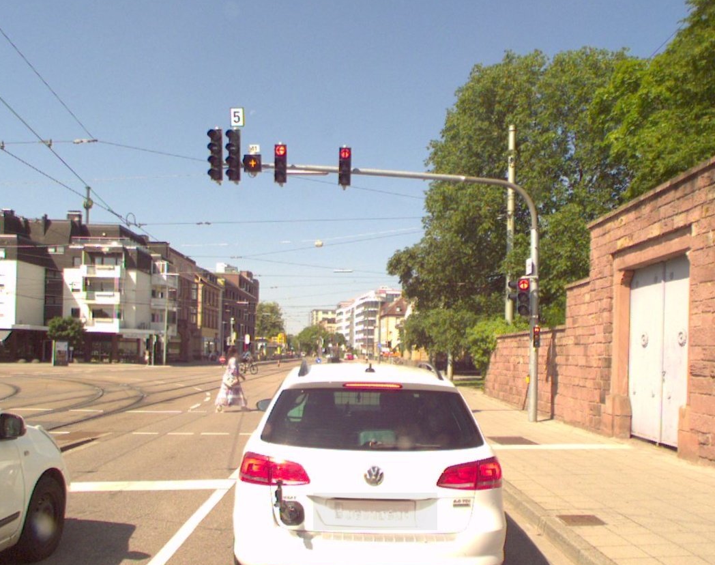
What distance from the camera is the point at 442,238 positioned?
960 inches

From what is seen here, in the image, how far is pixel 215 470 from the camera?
8.11 metres

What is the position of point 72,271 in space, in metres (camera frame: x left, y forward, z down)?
(30.71, 71.07, -1.06)

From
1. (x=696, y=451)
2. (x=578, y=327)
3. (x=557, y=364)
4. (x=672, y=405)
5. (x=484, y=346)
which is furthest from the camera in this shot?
(x=484, y=346)

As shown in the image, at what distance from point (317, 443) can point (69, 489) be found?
256 centimetres

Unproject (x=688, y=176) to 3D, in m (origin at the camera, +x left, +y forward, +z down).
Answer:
(-4.50, 9.30, -1.39)

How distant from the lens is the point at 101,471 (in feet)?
26.8

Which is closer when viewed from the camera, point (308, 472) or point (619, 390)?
point (308, 472)

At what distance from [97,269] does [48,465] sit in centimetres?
6923

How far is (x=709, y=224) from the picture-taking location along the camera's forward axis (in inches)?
343

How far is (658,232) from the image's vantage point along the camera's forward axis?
10.1 metres

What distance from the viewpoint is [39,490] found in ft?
15.0

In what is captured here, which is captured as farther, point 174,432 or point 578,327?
point 578,327

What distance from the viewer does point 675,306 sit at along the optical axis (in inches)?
397

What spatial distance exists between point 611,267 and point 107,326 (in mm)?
64642

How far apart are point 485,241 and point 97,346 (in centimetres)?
5572

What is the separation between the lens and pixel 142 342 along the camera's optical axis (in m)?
72.9

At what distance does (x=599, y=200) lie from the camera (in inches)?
918

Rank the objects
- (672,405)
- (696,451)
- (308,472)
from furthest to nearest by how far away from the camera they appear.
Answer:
(672,405) → (696,451) → (308,472)

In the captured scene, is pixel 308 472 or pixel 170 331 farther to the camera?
pixel 170 331

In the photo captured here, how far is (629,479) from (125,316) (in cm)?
6924

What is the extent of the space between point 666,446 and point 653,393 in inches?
33.9

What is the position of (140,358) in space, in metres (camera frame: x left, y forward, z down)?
(23.99, 72.07, 8.40)
